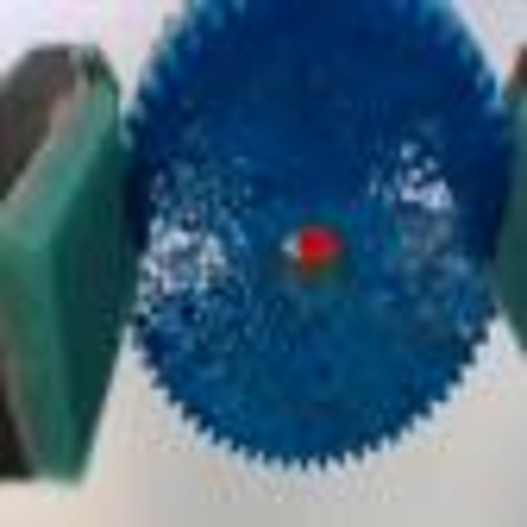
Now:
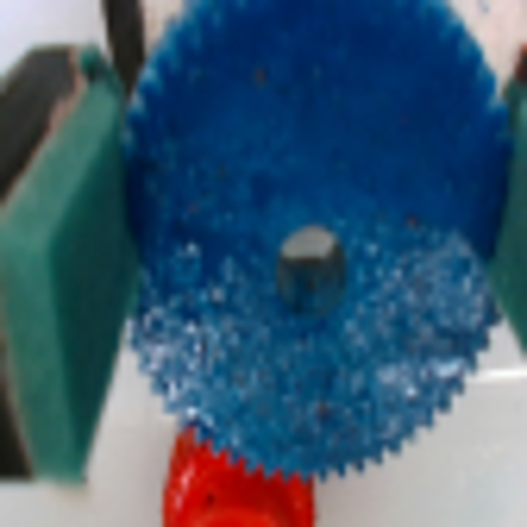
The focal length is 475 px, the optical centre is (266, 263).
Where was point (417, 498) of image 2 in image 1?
[429, 511]
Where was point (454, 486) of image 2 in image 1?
[464, 497]
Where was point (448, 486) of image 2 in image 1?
[458, 497]
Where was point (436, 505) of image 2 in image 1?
[446, 515]
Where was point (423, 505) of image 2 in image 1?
[434, 516]
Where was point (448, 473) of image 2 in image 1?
[458, 486]
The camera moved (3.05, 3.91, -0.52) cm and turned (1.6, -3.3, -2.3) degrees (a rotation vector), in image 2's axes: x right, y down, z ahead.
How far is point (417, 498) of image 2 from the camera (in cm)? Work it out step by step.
Same point in image 1: (429, 511)
Lens distortion: too large to triangulate
Depth ≈ 40.5 cm
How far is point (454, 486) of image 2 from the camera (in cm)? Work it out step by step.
Same point in image 1: (464, 497)
Lens distortion: too large to triangulate
Depth ≈ 40.4 cm
